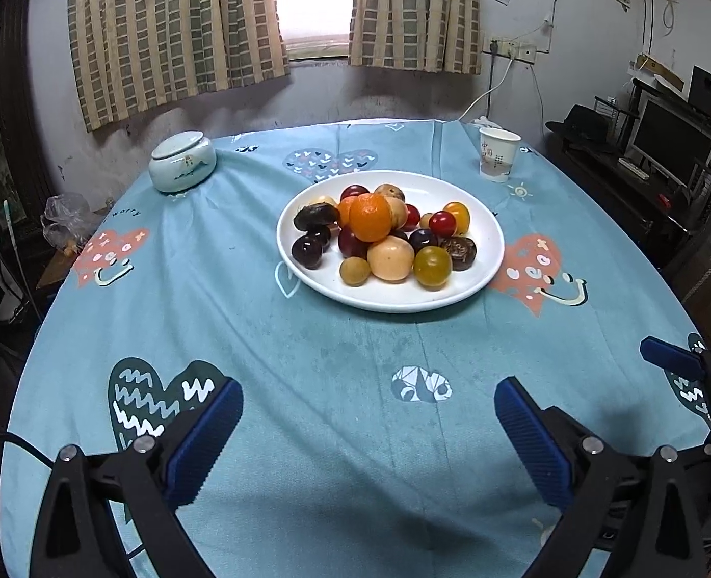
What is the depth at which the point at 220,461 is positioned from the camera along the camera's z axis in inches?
7.78

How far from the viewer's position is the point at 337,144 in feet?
1.851

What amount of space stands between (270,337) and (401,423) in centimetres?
14.0

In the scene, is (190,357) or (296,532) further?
(190,357)

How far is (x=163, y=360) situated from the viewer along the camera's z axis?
0.845 feet

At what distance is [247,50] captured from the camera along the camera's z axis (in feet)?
2.436

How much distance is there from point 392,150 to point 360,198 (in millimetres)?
321

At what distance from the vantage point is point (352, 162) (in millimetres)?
520

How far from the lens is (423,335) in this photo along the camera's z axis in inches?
10.76

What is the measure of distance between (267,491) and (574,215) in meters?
0.522

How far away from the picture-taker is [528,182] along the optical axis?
0.460 m

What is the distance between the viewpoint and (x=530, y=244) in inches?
14.21

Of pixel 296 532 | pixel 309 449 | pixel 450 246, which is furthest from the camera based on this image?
pixel 450 246

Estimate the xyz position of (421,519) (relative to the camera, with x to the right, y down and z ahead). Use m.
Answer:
(0.043, 0.157, 0.168)

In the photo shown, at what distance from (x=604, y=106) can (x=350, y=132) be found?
4.175 feet

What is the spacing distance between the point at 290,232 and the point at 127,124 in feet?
3.894

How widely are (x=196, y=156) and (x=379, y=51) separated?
736 mm

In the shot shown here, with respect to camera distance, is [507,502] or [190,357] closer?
[507,502]

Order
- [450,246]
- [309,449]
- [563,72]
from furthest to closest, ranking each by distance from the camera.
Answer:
1. [563,72]
2. [450,246]
3. [309,449]

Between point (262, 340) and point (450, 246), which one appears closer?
point (262, 340)

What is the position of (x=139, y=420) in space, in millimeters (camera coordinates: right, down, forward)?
(-194, 117, 213)

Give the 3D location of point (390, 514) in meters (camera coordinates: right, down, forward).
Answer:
(0.022, 0.154, 0.172)

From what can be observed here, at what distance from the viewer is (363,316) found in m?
0.289
